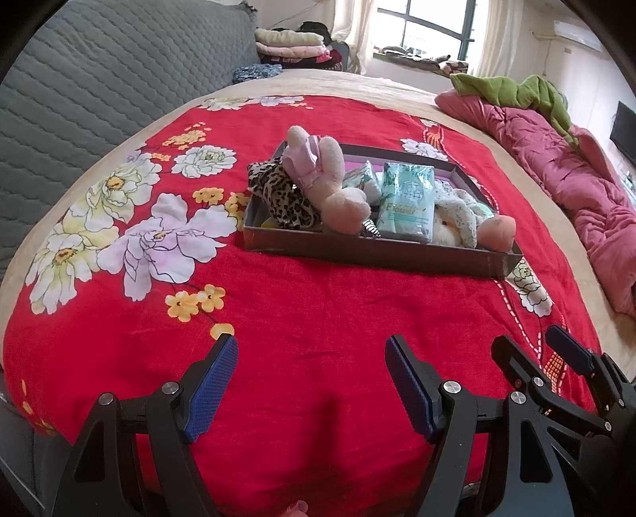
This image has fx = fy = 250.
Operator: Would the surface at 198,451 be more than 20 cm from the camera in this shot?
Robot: No
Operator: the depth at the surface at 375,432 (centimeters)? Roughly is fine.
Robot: ~14 cm
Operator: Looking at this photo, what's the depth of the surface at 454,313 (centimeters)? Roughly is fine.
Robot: ~20 cm
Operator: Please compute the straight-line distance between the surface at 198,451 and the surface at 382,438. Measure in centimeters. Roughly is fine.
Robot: ~12 cm
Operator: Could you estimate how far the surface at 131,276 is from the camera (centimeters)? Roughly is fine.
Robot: ~19 cm
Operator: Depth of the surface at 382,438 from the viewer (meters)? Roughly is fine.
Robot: ~0.13 m
